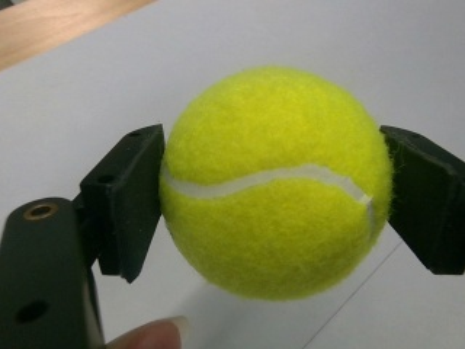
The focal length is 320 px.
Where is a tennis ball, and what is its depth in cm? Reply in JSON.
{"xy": [276, 170], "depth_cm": 8.0}
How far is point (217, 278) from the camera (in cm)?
9.1
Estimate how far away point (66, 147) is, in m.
0.219
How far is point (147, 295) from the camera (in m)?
0.180
